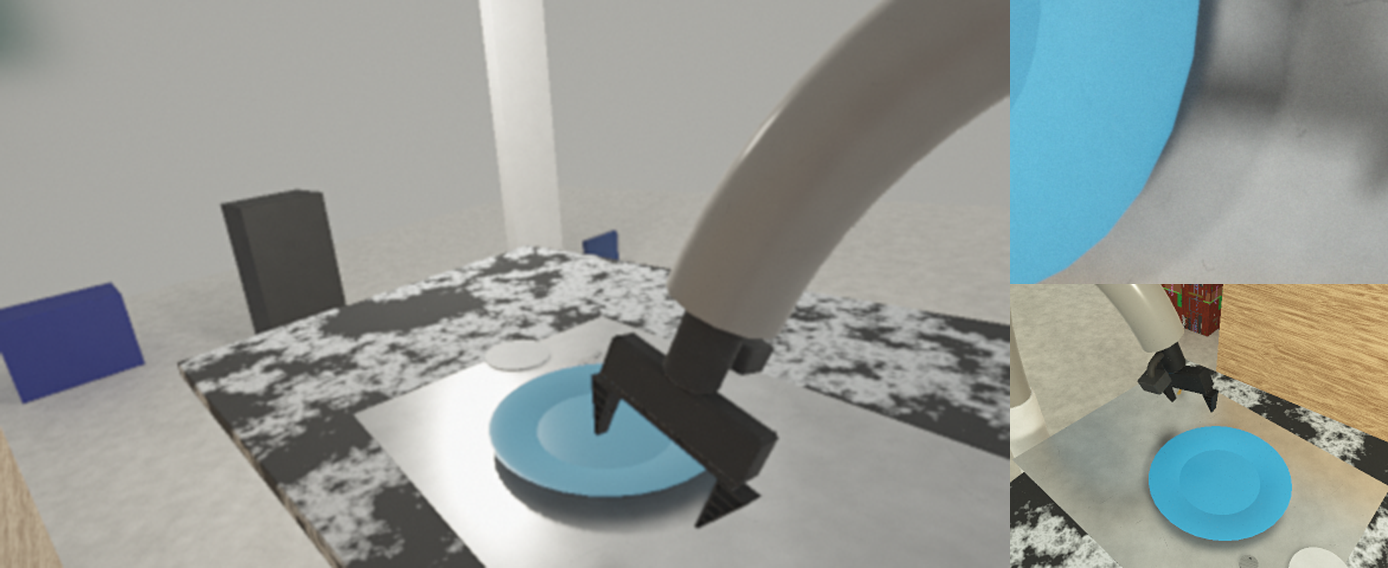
- depth of pixel <1253, 281>
A: 6.1 inches B: 3.3 inches
- A
- What is the depth value of pixel <1091, 47>?
A: 5.0 inches B: 7.9 inches
- A
- What distance is pixel <1219, 70> from the camera at?
A: 3.2 inches B: 8.7 inches C: 5.2 inches
- C
- How far back from the lens is pixel <1032, 9>?
A: 5.3 inches B: 8.8 inches
- A
- Tell me how far it is between pixel <1091, 47> and pixel <1074, 229>.
A: 1.5 inches B: 1.0 inches C: 2.4 inches D: 3.6 inches
- C
- Give me the range from the camera to pixel <1136, 121>.
A: 1.5 inches B: 9.3 inches C: 2.7 inches D: 5.0 inches
- D
- How far off is pixel <1074, 229> from whoever took this picture?
A: 5.7 inches B: 9.5 inches C: 3.4 inches
- A
- Tell me the distance from the camera to pixel <1032, 142>.
A: 3.0 inches B: 5.7 inches C: 10.9 inches
- B
